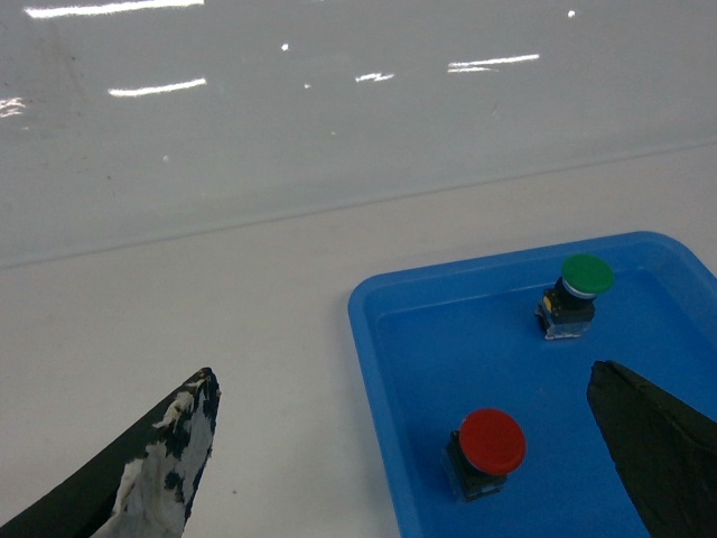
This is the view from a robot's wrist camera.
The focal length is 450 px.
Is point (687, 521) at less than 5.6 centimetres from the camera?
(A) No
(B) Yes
A
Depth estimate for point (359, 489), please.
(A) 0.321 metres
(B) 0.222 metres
A
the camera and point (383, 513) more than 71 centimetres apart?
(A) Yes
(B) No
B
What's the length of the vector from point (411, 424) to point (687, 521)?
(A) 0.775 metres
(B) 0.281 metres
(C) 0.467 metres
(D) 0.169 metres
B
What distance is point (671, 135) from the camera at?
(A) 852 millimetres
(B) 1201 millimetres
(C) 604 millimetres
C
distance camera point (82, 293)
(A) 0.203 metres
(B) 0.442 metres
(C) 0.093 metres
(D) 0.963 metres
B
